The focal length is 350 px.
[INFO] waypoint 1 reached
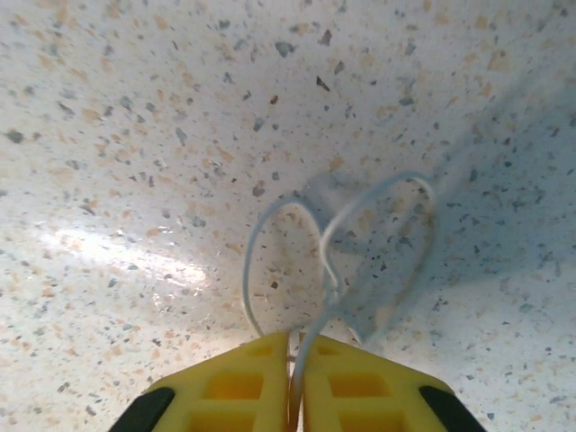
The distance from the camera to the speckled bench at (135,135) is 0.09 m.
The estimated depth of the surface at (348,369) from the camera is 0.07 m.
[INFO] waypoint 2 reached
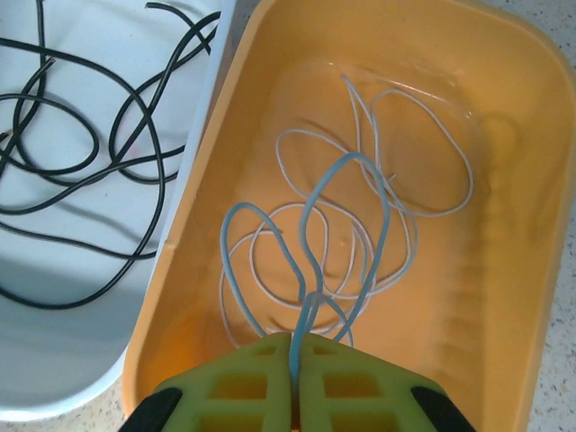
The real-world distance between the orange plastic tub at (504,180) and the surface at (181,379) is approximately 0.20 m.
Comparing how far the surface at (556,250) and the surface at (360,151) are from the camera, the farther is the surface at (360,151).
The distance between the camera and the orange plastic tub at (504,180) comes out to 0.20 m.
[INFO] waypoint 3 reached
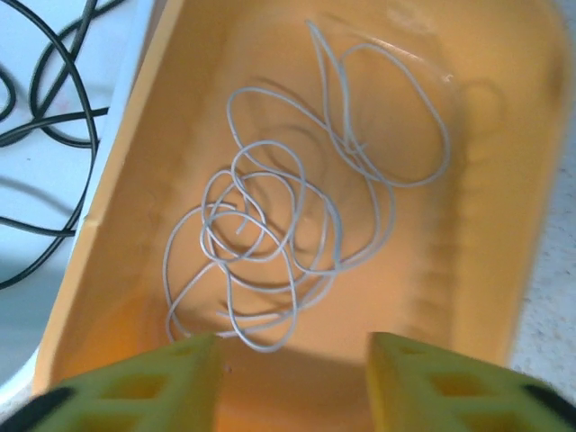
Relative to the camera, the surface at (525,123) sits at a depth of 0.16 m.
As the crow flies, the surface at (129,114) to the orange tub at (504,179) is 0.16 m.
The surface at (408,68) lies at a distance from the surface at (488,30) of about 0.04 m.
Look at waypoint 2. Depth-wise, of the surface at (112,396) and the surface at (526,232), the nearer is the surface at (526,232).
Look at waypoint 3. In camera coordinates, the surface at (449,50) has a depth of 0.18 m.
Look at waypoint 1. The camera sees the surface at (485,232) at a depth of 0.09 m.
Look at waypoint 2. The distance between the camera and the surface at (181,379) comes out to 0.07 m.
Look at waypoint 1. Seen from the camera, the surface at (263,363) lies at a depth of 0.07 m.
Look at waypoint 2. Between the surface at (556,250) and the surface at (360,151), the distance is 0.11 m.
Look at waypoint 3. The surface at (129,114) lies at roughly 0.12 m from the camera.
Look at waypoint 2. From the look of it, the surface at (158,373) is 0.15 m from the camera.
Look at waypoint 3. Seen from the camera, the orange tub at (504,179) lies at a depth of 0.16 m.
